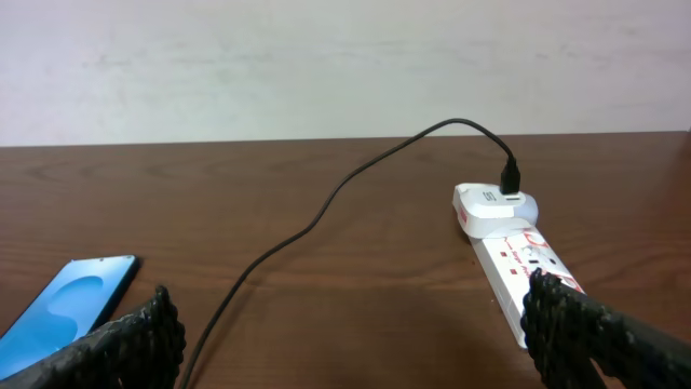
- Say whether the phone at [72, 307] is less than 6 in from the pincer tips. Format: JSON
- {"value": false}
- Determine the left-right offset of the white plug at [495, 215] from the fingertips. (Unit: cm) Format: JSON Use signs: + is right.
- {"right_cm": 13.9}
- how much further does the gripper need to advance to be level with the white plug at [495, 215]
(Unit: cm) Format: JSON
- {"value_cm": 21.3}
